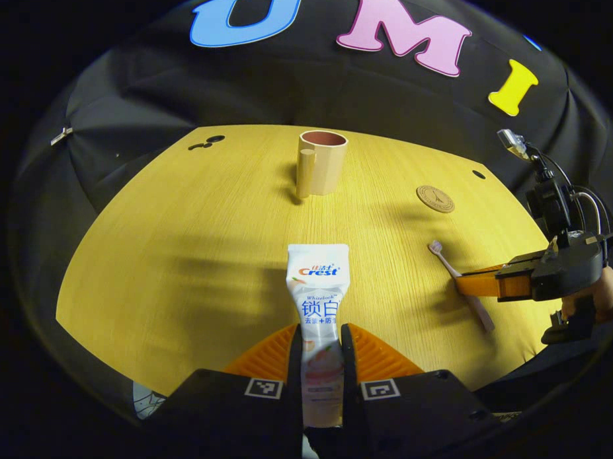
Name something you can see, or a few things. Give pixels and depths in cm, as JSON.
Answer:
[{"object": "cup", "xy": [321, 162], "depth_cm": 30.0}, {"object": "toothbrush", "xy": [478, 310], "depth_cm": 20.7}, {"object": "round coaster", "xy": [435, 198], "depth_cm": 38.3}, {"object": "desktop", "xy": [180, 255], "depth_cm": 24.9}]

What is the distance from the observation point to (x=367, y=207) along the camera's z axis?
345 millimetres

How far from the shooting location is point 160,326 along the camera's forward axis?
0.176 meters

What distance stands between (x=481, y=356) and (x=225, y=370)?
31.0 cm

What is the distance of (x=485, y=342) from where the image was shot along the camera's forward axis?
172 millimetres

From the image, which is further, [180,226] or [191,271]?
[180,226]

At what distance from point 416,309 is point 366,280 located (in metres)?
0.079

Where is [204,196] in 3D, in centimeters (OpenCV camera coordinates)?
(-17.7, -6.5, 33.4)

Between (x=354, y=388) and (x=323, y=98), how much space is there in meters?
0.645

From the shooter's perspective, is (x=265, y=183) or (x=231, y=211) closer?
(x=231, y=211)

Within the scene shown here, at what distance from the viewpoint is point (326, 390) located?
8.3 cm

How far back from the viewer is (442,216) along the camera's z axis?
0.347 meters

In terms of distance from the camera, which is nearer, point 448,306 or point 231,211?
point 448,306

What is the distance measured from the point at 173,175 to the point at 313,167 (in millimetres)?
315

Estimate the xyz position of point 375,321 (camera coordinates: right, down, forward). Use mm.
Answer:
(76, 118, 208)

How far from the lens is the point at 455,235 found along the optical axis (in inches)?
12.36

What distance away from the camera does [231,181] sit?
1.211 feet

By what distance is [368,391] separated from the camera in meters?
0.055
